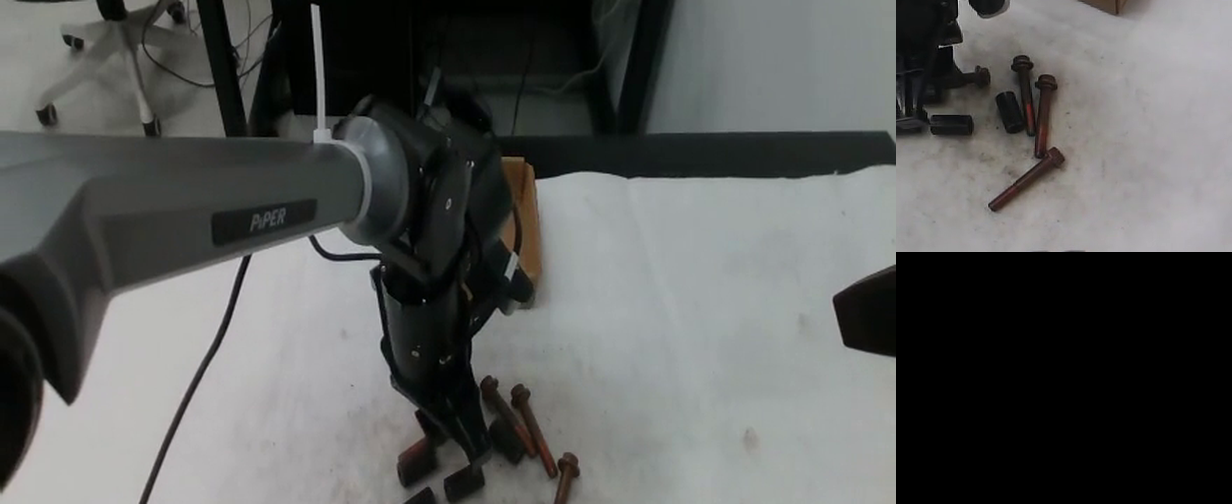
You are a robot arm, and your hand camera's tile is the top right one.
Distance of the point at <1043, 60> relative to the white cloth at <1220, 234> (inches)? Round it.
8 inches or so.

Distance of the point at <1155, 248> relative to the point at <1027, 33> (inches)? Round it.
9 inches or so.

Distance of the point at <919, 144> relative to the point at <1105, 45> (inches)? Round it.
8 inches or so.

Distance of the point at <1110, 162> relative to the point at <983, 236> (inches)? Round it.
5 inches or so.

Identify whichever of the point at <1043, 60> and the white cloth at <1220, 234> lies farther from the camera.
I'd go with the point at <1043, 60>.

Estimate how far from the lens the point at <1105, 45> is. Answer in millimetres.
The camera is 463 millimetres from the point at <1105, 45>.

